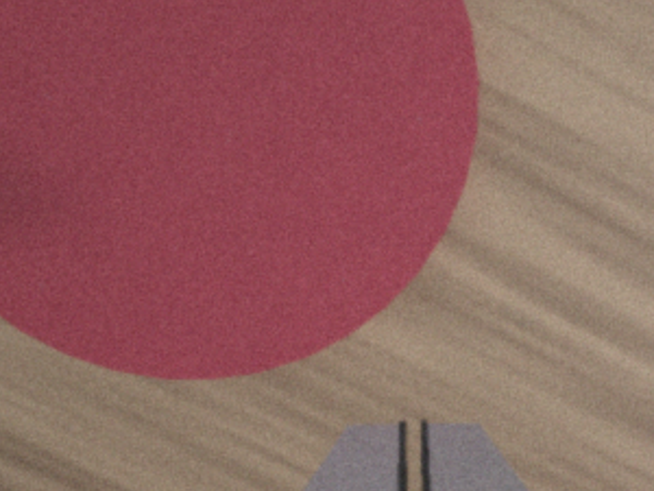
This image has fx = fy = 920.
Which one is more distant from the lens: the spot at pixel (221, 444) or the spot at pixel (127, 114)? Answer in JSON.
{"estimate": "spot at pixel (221, 444)"}
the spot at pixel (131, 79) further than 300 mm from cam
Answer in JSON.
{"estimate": false}
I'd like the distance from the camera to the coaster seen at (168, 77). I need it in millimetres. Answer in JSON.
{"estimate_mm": 146}
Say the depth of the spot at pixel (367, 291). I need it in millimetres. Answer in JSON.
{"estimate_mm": 155}
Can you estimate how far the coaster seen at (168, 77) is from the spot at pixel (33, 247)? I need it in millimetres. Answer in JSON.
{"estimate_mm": 37}
